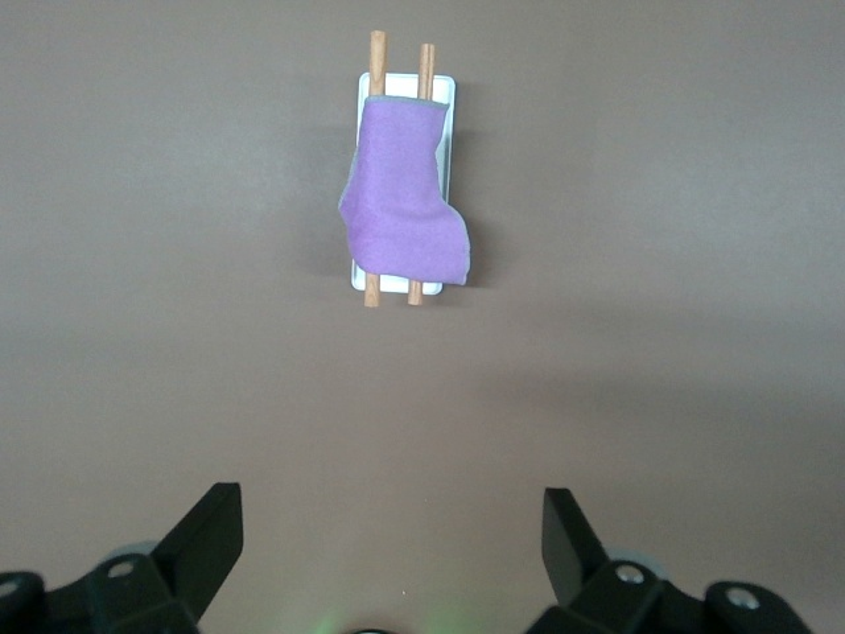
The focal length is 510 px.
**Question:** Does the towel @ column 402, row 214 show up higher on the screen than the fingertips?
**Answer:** yes

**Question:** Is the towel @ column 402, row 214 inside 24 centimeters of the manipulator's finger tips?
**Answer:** no

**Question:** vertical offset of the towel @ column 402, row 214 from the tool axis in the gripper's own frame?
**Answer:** up by 13.4 centimeters

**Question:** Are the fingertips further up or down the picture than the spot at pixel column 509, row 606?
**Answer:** up

